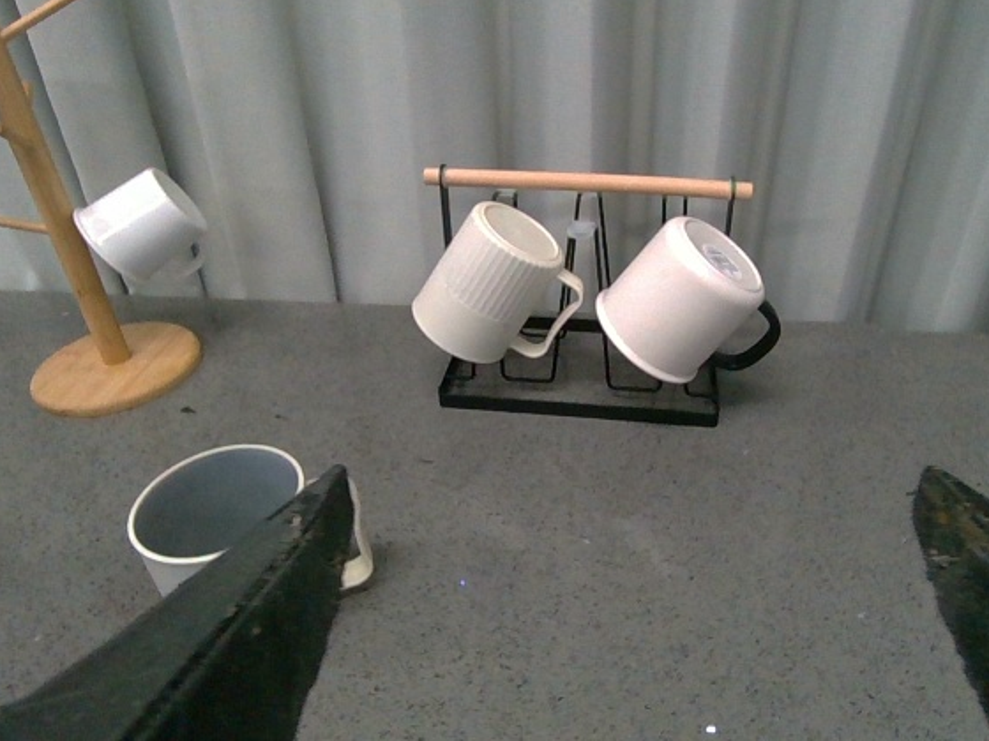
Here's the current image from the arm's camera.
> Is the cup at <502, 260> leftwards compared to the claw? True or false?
true
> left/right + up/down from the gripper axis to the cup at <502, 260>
4.9 centimeters to the left, 13.3 centimeters down
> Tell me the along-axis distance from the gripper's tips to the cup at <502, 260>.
36.4 centimeters
